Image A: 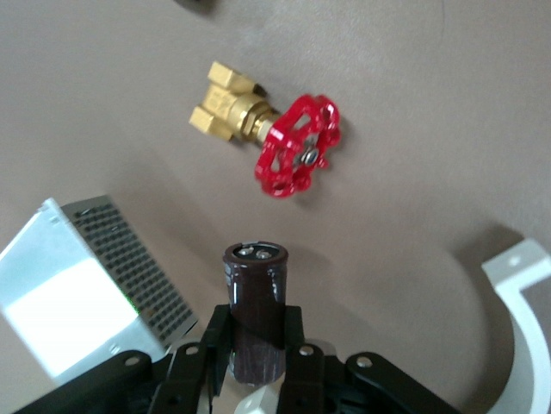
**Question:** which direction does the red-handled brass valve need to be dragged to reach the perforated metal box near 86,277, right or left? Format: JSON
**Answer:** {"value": "left"}

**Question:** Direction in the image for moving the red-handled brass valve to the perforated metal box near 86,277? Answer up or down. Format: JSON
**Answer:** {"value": "down"}

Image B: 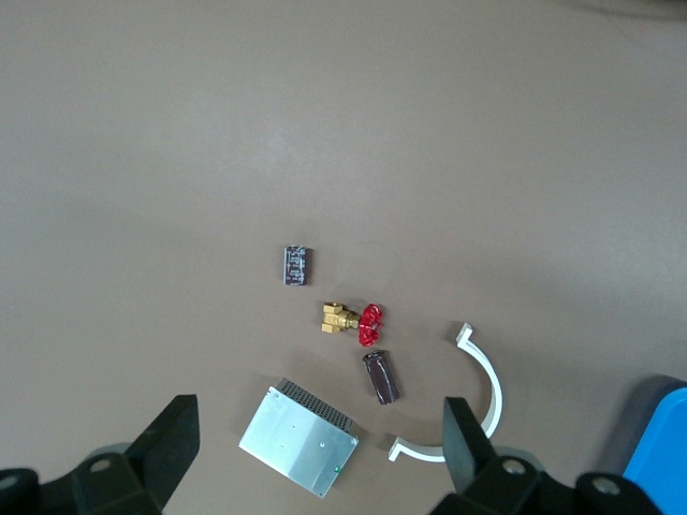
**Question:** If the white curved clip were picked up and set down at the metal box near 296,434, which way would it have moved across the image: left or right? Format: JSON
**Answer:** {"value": "left"}

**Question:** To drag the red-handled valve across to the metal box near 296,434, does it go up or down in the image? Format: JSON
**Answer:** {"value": "down"}

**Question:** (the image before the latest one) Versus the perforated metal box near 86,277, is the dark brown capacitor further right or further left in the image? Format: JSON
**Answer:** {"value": "right"}

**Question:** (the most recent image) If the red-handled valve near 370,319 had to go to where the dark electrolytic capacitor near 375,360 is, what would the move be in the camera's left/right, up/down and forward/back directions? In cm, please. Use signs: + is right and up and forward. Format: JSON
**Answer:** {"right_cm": 0.8, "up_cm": -5.4, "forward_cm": 2.3}

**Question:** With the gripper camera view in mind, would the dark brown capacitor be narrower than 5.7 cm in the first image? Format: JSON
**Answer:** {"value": true}

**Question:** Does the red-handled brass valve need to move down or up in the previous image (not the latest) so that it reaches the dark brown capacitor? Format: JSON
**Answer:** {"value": "down"}

